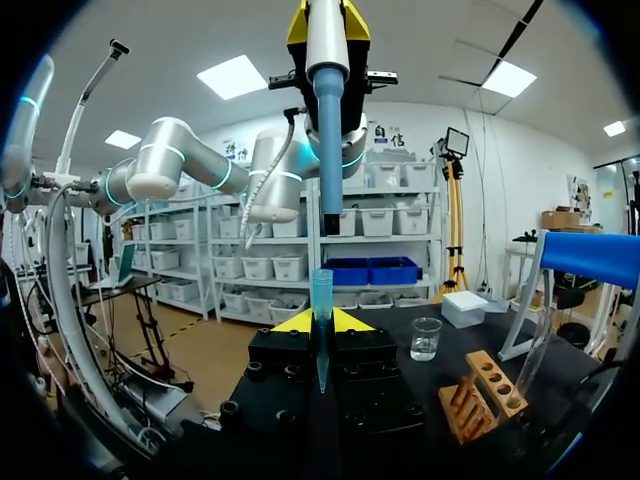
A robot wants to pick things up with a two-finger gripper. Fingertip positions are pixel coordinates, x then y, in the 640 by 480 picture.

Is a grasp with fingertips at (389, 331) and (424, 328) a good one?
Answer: No

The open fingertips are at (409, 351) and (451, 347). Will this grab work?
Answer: No

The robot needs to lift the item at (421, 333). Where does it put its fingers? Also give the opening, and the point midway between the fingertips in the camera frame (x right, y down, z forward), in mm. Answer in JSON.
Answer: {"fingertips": [[405, 334], [444, 337]], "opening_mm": 88, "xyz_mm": [213, 216, 371]}

